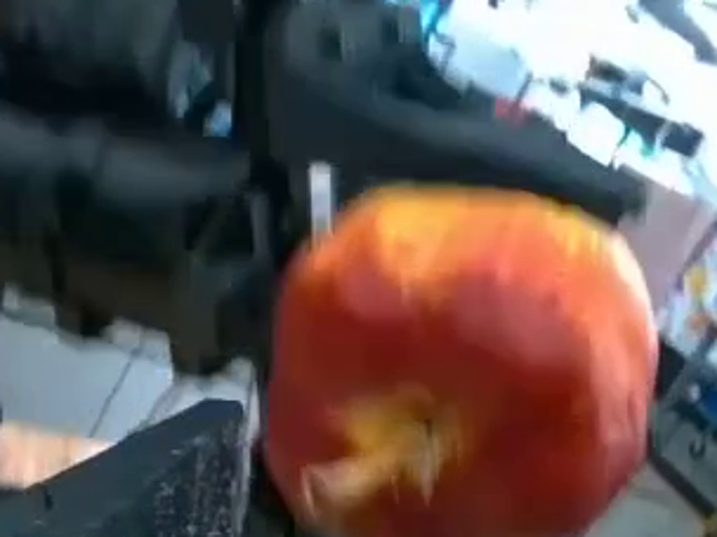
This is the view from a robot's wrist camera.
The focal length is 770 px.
Prompt: What distance separates the point at (189, 420) from the camera? Answer in a sentence.
Response: It's roughly 3.8 inches from the lens.

Prompt: What distance separates the point at (173, 69) from the camera? Answer in a sentence.
Response: It's roughly 9.2 inches from the lens.

Prompt: What distance separates the point at (498, 128) from the camera? Answer in a sentence.
Response: It's roughly 6.0 inches from the lens.

Prompt: What distance separates the point at (284, 71) from the camera? Answer in a sentence.
Response: It's roughly 6.2 inches from the lens.

Prompt: What distance separates the point at (314, 95) from the camera? Answer in a sentence.
Response: It's roughly 6.2 inches from the lens.

Prompt: What distance separates the point at (213, 222) from the camera? Answer in a sentence.
Response: It's roughly 7.4 inches from the lens.

